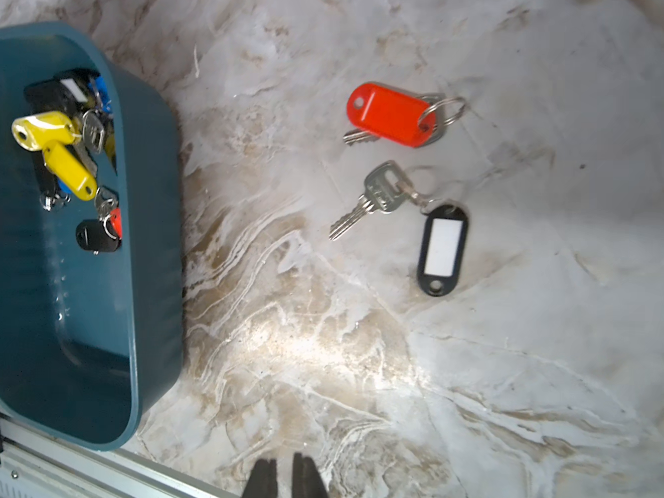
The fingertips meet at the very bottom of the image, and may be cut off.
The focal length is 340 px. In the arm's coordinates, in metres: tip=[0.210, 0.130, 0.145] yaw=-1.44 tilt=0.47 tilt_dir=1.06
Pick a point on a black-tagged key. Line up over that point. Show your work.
Black-tagged key: at (447, 220)
Going straight down, the gripper lands at: (365, 329)
Offset right in the image ≈ 0.042 m
Offset up in the image ≈ 0.065 m
Image right, in the arm's axes = (cos(yaw), sin(yaw)) = (cos(-1.44), sin(-1.44)) = (0.130, -0.991)
Image up, in the arm's axes = (-sin(yaw), cos(yaw)) = (0.991, 0.130)
Move = offset right * image right + offset up * image up = 0.042 * (0.130, -0.991) + 0.065 * (0.991, 0.130) = (0.070, -0.033) m
Goal = tip + move = (0.210, 0.130) + (0.070, -0.033) = (0.280, 0.097) m
Distance to move = sqrt(0.070^2 + (-0.033)^2) = 0.077 m
Lined up already (within 0.02 m)? 0.077 >= 0.02, so no
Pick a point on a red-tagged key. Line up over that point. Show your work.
Red-tagged key: at (383, 110)
Going straight down, the gripper lands at: (365, 329)
Offset right in the image ≈ 0.006 m
Offset up in the image ≈ 0.119 m
Image right, in the arm's axes = (cos(yaw), sin(yaw)) = (cos(-1.44), sin(-1.44)) = (0.130, -0.991)
Image up, in the arm's axes = (-sin(yaw), cos(yaw)) = (0.991, 0.130)
Move = offset right * image right + offset up * image up = 0.006 * (0.130, -0.991) + 0.119 * (0.991, 0.130) = (0.119, 0.010) m
Goal = tip + move = (0.210, 0.130) + (0.119, 0.010) = (0.329, 0.140) m
Distance to move = sqrt(0.119^2 + 0.010^2) = 0.119 m
Lined up already (within 0.02 m)? 0.119 >= 0.02, so no
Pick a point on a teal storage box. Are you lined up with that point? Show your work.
Teal storage box: at (72, 315)
Going straight down, the gripper lands at: (365, 329)
Offset right in the image ≈ -0.259 m
Offset up in the image ≈ -0.018 m (as if seen from straight overhead; perspective puts the point's pixel above the landing spot)
Image right, in the arm's axes = (cos(yaw), sin(yaw)) = (cos(-1.44), sin(-1.44)) = (0.130, -0.991)
Image up, in the arm's axes = (-sin(yaw), cos(yaw)) = (0.991, 0.130)
Move = offset right * image right + offset up * image up = -0.259 * (0.130, -0.991) + (-0.018) * (0.991, 0.130) = (-0.052, 0.254) m
Goal = tip + move = (0.210, 0.130) + (-0.052, 0.254) = (0.158, 0.384) m
Distance to move = sqrt((-0.052)^2 + 0.254^2) = 0.259 m
Lined up (within 0.02 m)? 0.259 >= 0.02, so no
